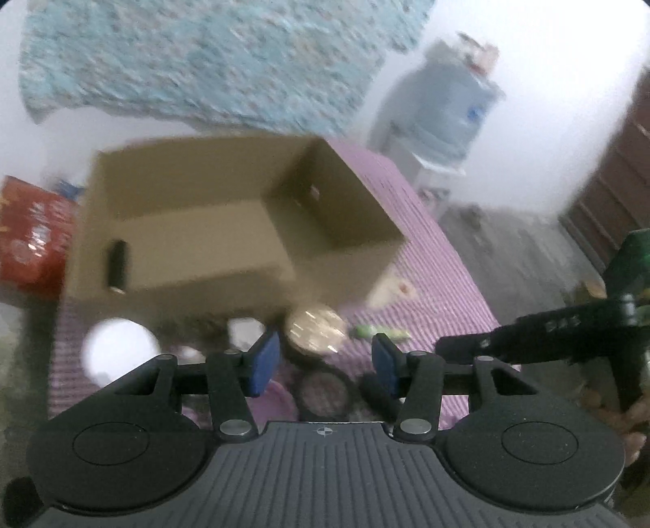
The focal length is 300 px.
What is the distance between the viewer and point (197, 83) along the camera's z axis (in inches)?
28.71

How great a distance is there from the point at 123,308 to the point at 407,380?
182 mm

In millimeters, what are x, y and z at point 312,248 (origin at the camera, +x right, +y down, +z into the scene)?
(-20, -22, 389)

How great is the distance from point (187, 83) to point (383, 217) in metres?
0.796

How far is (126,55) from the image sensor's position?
1.835ft

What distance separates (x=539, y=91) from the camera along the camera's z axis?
1078 millimetres

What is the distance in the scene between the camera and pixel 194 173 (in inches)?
13.28

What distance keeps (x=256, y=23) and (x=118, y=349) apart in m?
0.892

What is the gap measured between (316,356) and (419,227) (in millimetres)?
312

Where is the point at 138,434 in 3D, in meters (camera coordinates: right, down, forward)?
(-0.042, 0.037, 0.050)

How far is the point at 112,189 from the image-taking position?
0.951ft

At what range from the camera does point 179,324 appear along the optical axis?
0.714ft

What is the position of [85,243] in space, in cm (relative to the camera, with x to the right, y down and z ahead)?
(-20.1, -1.8, 19.3)

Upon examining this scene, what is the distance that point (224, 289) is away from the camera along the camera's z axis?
0.209 m

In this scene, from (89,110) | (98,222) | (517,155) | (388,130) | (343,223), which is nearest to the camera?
(98,222)

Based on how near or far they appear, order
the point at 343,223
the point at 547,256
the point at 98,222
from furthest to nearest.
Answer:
the point at 547,256
the point at 343,223
the point at 98,222

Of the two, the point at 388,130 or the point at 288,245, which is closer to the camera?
the point at 288,245

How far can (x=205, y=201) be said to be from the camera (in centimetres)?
37.5

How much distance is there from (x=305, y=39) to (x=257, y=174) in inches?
25.91

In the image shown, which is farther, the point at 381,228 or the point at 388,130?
the point at 388,130

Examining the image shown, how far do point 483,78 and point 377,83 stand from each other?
1.232 ft

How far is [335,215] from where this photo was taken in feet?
1.232

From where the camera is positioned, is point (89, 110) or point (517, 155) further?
point (517, 155)
